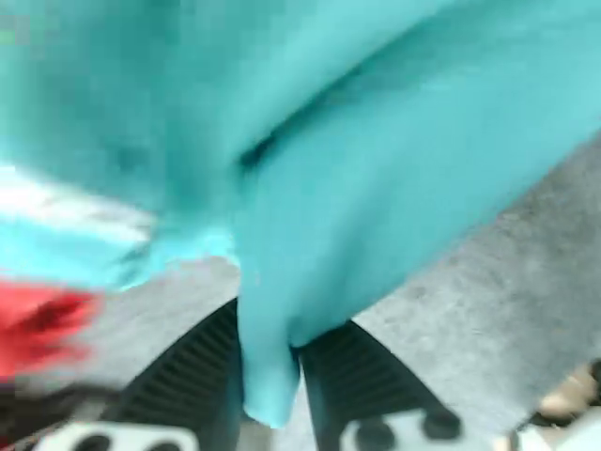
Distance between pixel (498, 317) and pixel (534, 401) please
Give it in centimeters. 6.5
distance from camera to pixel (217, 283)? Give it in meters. 0.180
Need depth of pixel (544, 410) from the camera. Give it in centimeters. 23.6
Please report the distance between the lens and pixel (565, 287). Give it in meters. 0.197
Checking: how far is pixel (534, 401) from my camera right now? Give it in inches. 8.9
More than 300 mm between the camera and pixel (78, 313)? No.
